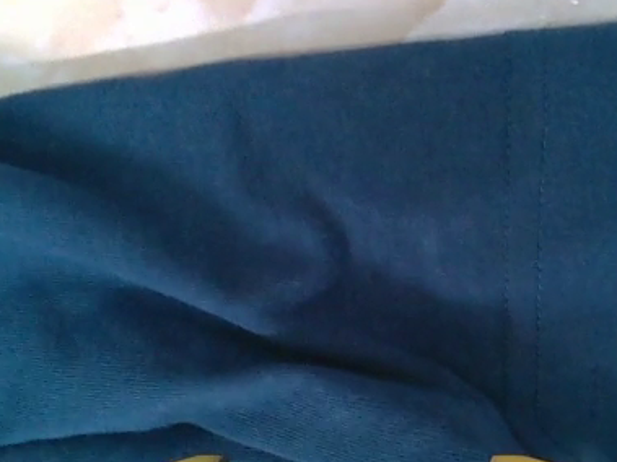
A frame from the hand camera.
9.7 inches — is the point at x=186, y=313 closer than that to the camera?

yes

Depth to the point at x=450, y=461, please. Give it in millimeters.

around 125 millimeters

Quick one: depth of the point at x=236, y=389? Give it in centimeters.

around 13.3 centimeters

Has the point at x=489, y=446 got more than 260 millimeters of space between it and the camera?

no

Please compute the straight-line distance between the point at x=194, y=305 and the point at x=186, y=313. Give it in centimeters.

around 0.6 centimeters

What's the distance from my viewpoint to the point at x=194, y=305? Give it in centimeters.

around 13.6 centimeters

